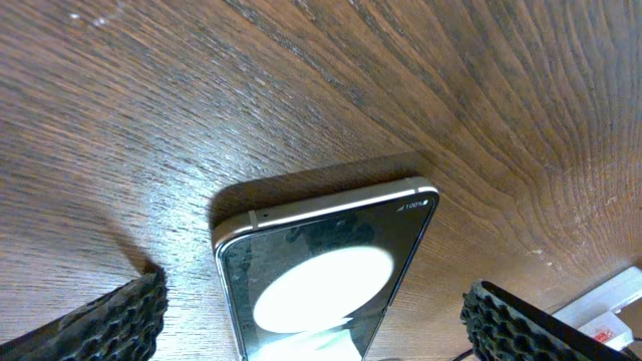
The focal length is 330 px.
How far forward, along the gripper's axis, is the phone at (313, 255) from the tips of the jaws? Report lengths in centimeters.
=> approx. 1.1 cm
